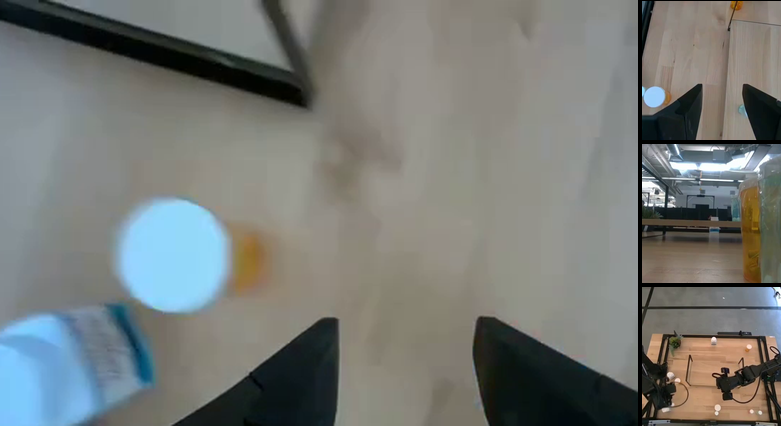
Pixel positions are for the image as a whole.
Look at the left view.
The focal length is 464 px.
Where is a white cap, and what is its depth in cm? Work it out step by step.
Pixel: (173, 255)
Opposite edges: (117, 241), (229, 269)
Size in pixels = sqrt((229 - 117)^2 + (269 - 241)^2) = 115 px
True size ≈ 4.7 cm
Depth = focal length * true size / size in pixels = 464 * 4.7 / 115 = 19.0 cm
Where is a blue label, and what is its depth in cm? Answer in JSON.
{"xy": [116, 352], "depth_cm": 21.8}
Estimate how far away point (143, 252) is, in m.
0.18
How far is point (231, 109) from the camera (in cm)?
25.1
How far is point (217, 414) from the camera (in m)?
0.06
